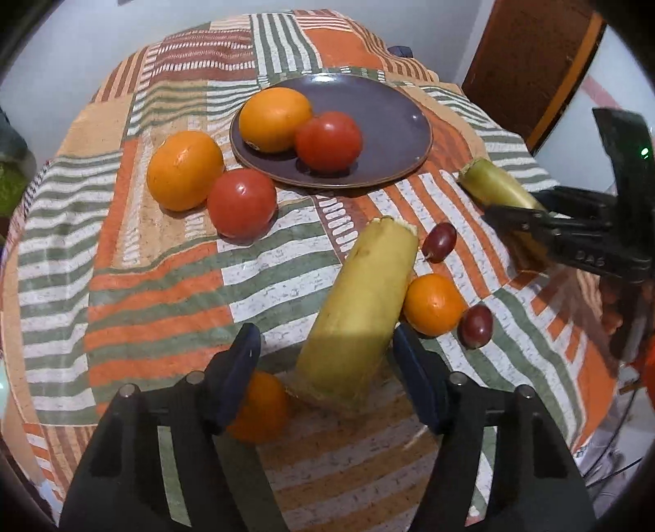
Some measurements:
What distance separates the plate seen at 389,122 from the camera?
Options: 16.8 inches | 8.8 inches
8.8 inches
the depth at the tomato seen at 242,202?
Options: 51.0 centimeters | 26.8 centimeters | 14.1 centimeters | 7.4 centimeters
14.1 centimeters
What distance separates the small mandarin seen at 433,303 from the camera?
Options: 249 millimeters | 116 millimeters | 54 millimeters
116 millimeters
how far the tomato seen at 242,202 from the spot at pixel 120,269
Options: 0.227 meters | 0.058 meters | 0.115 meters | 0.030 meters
0.115 meters
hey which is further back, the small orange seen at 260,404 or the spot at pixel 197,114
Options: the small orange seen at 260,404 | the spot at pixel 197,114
the spot at pixel 197,114
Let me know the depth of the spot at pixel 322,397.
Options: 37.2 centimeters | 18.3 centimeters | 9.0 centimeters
9.0 centimeters
